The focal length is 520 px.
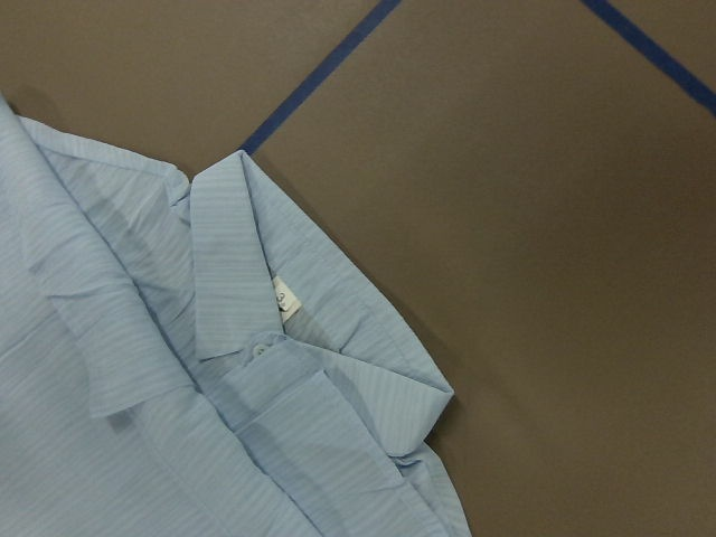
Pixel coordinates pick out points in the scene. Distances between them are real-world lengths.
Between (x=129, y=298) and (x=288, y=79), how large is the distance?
0.586 ft

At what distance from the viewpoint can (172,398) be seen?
33.8 cm

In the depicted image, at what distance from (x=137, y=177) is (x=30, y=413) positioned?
0.595 ft

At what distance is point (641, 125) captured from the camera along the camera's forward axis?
0.955 ft

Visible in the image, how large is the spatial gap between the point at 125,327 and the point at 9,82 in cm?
21.0

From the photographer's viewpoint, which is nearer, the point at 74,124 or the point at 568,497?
the point at 568,497

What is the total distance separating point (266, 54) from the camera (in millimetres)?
337

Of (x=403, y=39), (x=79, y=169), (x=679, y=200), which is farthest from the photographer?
(x=79, y=169)

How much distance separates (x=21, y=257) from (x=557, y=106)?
374mm

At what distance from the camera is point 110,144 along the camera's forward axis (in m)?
0.36

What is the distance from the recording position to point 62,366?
35.7 cm

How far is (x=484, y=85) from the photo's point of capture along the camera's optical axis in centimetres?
31.0

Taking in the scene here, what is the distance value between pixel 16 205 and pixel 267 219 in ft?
0.64

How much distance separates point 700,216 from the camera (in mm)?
282

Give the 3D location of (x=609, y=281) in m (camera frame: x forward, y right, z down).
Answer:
(0.290, 0.140, 0.008)

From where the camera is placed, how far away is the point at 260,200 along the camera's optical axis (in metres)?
0.33

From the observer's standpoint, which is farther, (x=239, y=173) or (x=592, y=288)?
(x=239, y=173)

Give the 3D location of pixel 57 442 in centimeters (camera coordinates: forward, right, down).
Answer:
(35.4, -20.7, 12.1)

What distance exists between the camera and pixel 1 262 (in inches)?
14.68

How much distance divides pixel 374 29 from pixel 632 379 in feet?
0.84

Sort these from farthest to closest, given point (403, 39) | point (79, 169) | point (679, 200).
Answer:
point (79, 169) > point (403, 39) > point (679, 200)

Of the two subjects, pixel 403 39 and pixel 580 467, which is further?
pixel 403 39

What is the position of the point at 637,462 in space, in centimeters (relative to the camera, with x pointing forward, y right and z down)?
(28.1, 15.1, 10.6)
